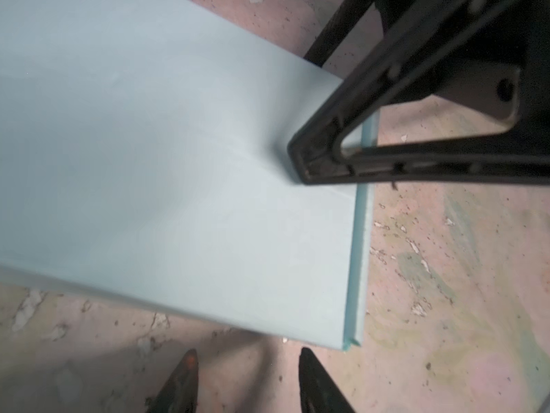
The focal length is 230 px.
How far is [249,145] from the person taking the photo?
0.299 ft

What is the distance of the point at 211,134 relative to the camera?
0.287ft

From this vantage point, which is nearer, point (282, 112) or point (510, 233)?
point (282, 112)

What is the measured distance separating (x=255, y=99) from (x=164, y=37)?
4.3 centimetres

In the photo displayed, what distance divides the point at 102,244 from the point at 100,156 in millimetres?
28

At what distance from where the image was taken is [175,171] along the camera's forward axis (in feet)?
0.259

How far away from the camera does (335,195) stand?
0.319ft

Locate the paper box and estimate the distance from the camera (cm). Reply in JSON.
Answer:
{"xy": [139, 160], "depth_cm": 7.6}

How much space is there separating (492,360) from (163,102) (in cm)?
23.3

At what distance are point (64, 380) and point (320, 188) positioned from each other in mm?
119

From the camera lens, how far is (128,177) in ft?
0.240

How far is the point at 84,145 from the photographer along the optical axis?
0.071m

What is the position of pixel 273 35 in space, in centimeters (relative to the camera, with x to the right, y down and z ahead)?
(-0.3, -10.6, 16.5)

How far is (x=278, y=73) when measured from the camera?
107 mm

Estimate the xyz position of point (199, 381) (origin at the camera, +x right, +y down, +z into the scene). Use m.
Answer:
(-0.032, 0.069, 0.090)

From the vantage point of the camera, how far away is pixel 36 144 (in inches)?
2.61

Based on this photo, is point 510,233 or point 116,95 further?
point 510,233

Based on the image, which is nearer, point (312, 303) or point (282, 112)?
point (312, 303)
